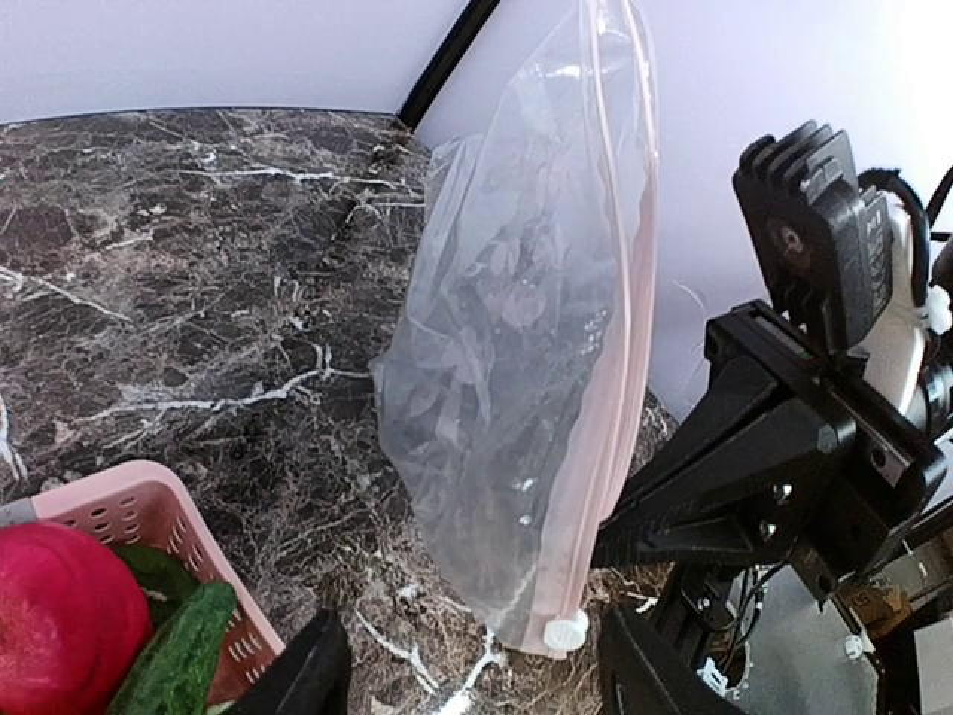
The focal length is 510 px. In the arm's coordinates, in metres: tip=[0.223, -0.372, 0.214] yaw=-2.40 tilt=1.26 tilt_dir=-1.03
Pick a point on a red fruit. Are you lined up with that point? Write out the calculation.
Red fruit: at (75, 609)
Going straight down, the gripper lands at: (265, 696)
Error right in the image ≈ -0.088 m
Error up in the image ≈ -0.002 m
Image right, in the arm's axes = (cos(yaw), sin(yaw)) = (cos(-2.40), sin(-2.40)) = (-0.737, -0.675)
Image up, in the arm's axes = (-sin(yaw), cos(yaw)) = (0.675, -0.737)
Move = error right × image right + error up × image up = -0.088 × (-0.737, -0.675) + (-0.002) × (0.675, -0.737) = (0.064, 0.061) m
Target = tip + move = (0.223, -0.372) + (0.064, 0.061) = (0.287, -0.311) m
Length of the move = √(0.064² + 0.061²) = 0.088 m
Lined up (within 0.02 m)? 0.088 ≥ 0.02, so no
